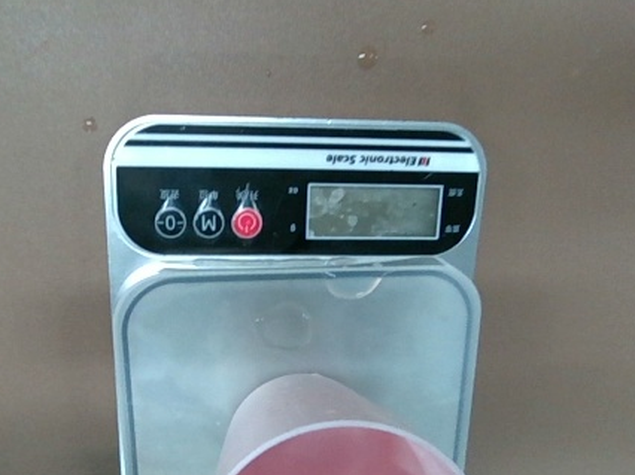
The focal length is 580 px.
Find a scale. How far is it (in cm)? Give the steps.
Position in the image: (279, 247)
Opposite edges: (114, 338), (476, 338)
Size in pixels = 476 - 114 = 362 px
Real size ~ 14.3 cm
Depth = focal length * real size / size in pixels = 580 * 14.3 / 362 = 22.9 cm
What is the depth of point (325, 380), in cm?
22.2
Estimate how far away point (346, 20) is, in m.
0.224
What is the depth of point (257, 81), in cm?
22.7
